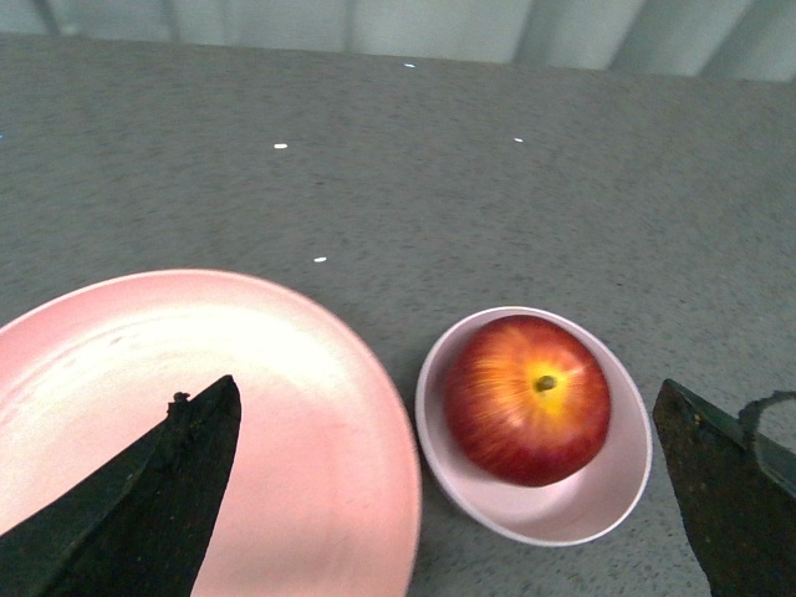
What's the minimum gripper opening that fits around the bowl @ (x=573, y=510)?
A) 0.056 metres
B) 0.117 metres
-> B
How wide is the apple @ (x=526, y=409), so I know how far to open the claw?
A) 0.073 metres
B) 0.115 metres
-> A
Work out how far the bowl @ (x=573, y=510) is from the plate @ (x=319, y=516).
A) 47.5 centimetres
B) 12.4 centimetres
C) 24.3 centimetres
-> B
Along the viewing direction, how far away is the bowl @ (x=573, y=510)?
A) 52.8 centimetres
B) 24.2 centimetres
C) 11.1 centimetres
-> B
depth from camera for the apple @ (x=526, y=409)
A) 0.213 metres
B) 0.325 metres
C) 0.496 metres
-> A
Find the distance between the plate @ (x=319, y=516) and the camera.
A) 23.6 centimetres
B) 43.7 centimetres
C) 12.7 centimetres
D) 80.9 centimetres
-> A
